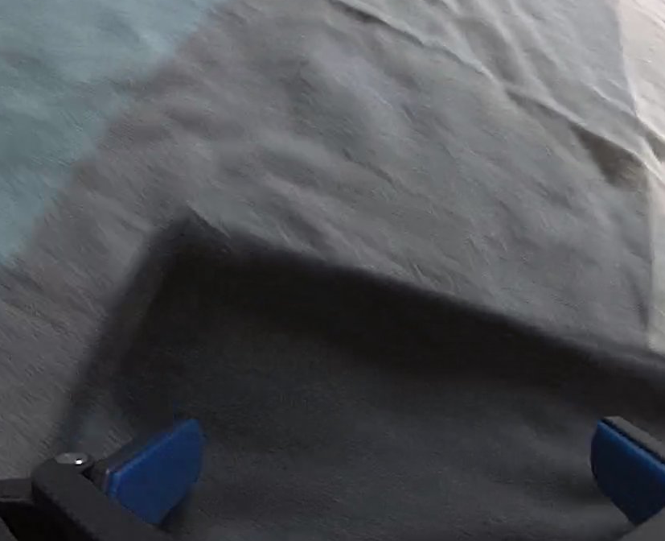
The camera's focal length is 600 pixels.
(1) How far does the point at [60, 488] sit from the point at [261, 348] in cm? A rough figure will do. Tell me briefly.
Solution: Roughly 9 centimetres.
(2) quick q: the point at [532, 97] under 40 centimetres from the cam? Yes or no?
Solution: Yes
(3) distance camera the point at [484, 61]
Answer in cm. A rough figure will do. Tell me briefly.
Solution: Roughly 29 centimetres from the viewpoint.
(4) Estimate how far from the lens the point at [256, 50] is. Answer in cm. A rough figure will do. Tell me briefly.
Solution: About 24 centimetres.
(5) From where this photo was taken, how far away is the point at [576, 0] in cm? A rough figure will do. Answer in a sentence.
Solution: The camera is 39 centimetres from the point at [576, 0].
(6) Is the point at [137, 369] out past 25 centimetres from the camera? Yes or no?
Solution: No
(7) The point at [261, 348] or the point at [60, 488]: which one is farther away from the camera? Answer in a sentence.
Solution: I think the point at [261, 348].
